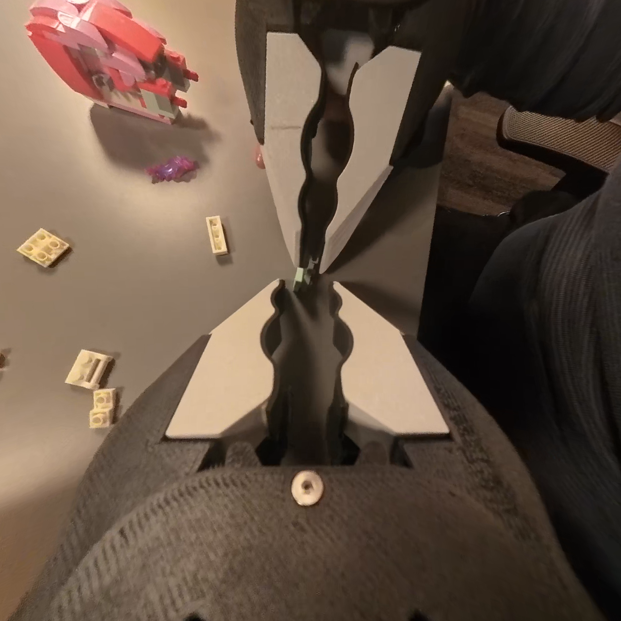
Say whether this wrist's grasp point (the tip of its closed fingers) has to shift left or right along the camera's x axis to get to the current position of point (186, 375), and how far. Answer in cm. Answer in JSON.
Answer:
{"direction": "left", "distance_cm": 3.7}

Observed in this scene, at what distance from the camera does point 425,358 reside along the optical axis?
0.085 m

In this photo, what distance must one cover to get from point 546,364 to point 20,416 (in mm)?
301

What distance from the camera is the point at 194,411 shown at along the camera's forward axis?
6.8 cm

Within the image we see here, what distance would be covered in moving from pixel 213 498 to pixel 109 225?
0.164 metres

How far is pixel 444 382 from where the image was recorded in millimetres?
77

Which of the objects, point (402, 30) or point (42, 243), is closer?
point (402, 30)

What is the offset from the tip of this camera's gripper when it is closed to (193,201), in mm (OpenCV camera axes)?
(-73, -52, 10)

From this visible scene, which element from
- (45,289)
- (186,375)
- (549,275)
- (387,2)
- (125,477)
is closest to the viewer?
(125,477)

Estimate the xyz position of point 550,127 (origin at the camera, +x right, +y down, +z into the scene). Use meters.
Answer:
(0.302, -0.231, 0.329)

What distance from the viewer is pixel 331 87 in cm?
14.1

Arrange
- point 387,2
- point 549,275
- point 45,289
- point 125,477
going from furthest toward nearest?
point 549,275, point 45,289, point 387,2, point 125,477

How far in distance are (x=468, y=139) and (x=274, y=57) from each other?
1.455 meters

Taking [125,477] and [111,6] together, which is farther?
[111,6]

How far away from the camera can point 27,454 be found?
11.5cm

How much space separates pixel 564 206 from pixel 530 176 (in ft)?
3.918

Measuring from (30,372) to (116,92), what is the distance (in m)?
0.168

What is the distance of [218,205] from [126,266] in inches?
2.51

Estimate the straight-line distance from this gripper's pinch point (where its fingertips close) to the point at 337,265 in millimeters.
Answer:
24

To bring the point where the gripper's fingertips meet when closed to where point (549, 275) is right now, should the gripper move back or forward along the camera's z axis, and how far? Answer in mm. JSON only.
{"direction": "forward", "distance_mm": 38}

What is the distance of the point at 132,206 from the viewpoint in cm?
15.5

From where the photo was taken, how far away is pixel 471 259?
28.5 cm

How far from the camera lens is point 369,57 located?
4.78 inches

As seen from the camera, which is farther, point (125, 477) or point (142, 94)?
point (142, 94)

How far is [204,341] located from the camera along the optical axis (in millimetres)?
91

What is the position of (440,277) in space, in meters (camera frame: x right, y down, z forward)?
(0.139, -0.035, 0.279)

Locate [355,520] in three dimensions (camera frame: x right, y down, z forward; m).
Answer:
(0.008, 0.037, 0.046)
